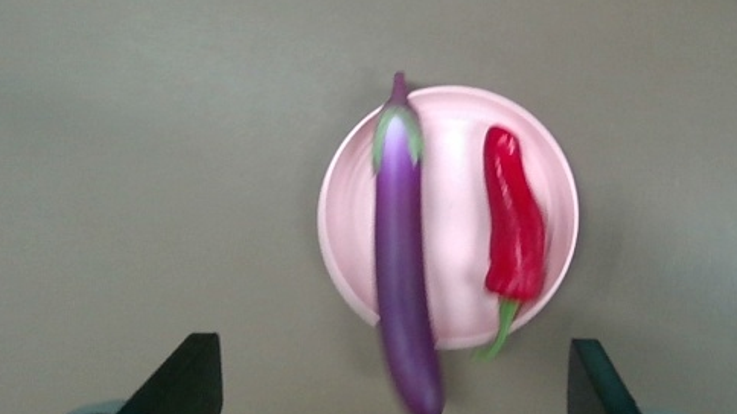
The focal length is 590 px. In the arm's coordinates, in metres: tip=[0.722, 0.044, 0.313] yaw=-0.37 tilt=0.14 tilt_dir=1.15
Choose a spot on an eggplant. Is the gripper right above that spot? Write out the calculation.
Eggplant: at (404, 267)
Spot straight below the gripper: (417, 256)
Error right in the picture ≈ -0.010 m
Error up in the picture ≈ -0.006 m
Picture right, in the arm's axes = (cos(yaw), sin(yaw)) = (cos(-0.37), sin(-0.37)) = (0.932, -0.362)
Picture up, in the arm's axes = (-sin(yaw), cos(yaw)) = (0.362, 0.932)
Move = error right * picture right + error up * picture up = -0.010 * (0.932, -0.362) + (-0.006) * (0.362, 0.932) = (-0.011, -0.002) m
Goal = tip + move = (0.722, 0.044) + (-0.011, -0.002) = (0.711, 0.042) m
Length of the move = sqrt((-0.011)^2 + (-0.002)^2) = 0.011 m
Lined up (within 0.02 m)? 0.011 < 0.02, so yes
